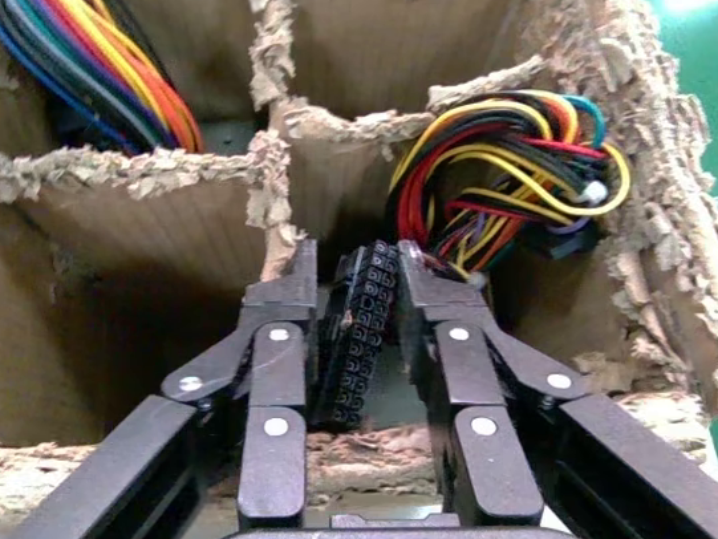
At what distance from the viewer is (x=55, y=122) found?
0.218 meters

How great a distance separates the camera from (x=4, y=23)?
0.151 m

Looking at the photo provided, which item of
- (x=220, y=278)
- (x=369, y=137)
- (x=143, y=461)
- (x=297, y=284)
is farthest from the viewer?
(x=220, y=278)

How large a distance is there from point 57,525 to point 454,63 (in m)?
0.217

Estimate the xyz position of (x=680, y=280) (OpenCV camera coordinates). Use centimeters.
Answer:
(7.8, 0.3, 14.6)

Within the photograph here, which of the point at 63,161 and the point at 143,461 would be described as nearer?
the point at 143,461

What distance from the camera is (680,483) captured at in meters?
0.078

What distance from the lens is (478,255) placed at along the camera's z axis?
0.200m

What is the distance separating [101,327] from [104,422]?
45 millimetres

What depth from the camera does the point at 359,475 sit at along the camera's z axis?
0.125 meters

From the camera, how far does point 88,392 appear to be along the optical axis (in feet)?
0.818

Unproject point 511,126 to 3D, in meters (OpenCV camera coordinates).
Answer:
(0.044, -0.042, 0.171)

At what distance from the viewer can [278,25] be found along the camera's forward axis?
0.627ft

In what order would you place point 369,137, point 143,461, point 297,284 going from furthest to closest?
point 369,137
point 297,284
point 143,461

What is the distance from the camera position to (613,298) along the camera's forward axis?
6.33 inches

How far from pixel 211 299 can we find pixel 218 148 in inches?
2.97

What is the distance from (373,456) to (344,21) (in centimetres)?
16.0

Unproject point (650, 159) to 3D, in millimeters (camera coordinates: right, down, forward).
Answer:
(77, -29, 157)

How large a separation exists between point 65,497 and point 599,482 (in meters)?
0.074

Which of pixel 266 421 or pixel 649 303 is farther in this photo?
pixel 649 303

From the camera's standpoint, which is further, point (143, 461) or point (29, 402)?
point (29, 402)

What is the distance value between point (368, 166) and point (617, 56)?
0.078m

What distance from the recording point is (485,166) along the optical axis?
182 mm
